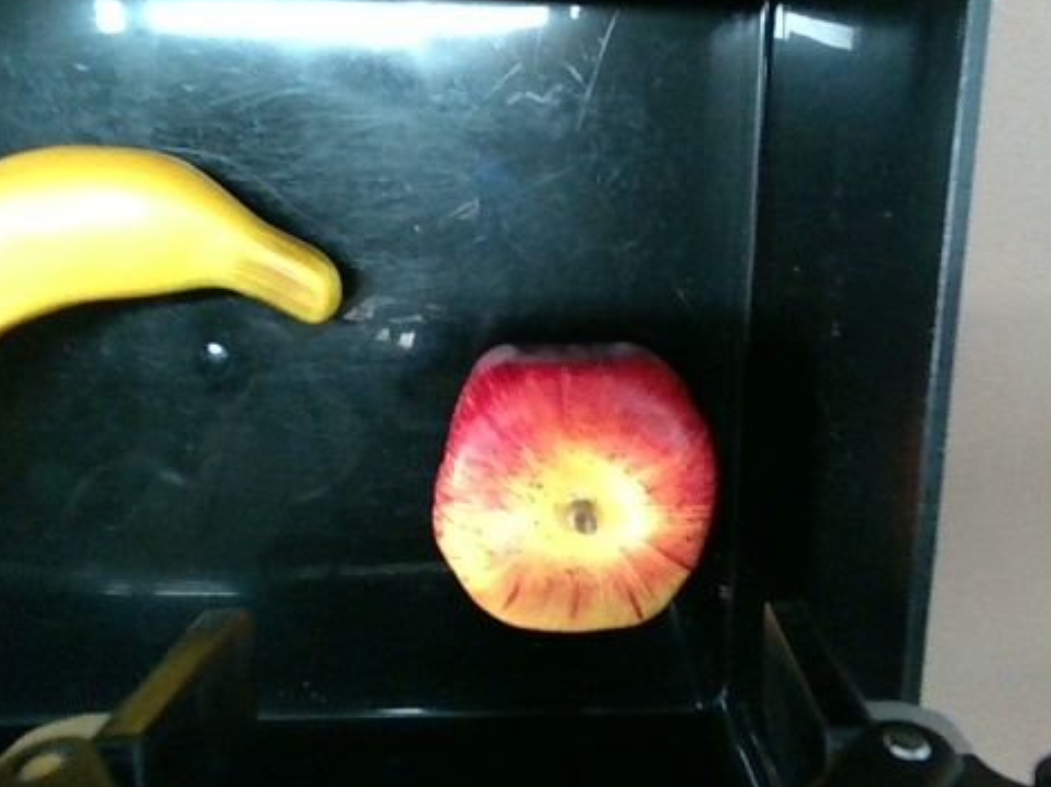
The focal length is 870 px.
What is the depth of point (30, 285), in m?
0.200
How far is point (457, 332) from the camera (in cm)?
24.3
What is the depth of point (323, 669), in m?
0.257
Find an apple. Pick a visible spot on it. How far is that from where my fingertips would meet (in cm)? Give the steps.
Where the fingertips would meet: pixel (513, 625), depth ≈ 16.4 cm
Apple: pixel (573, 488), depth ≈ 18.4 cm
Forward = object depth − fingertip depth = 18.4 − 16.4 = 2.0 cm
Right of the fingertips ≈ 1.1 cm
Down from the fingertips ≈ -2.2 cm
Total distance = √(forward² + right² + down²) = √(2.0² + 1.1² + (-2.2)²) = 3.2 cm
